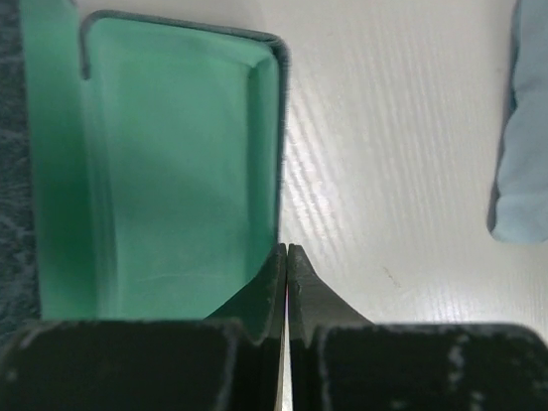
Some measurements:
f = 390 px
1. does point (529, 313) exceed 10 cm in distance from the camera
Yep
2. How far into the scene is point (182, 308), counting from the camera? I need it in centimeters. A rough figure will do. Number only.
16
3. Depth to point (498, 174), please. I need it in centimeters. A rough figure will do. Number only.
21
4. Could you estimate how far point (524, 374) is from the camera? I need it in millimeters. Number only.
30
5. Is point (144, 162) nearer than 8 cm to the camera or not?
Nope
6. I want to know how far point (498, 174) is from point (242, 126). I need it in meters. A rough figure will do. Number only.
0.15
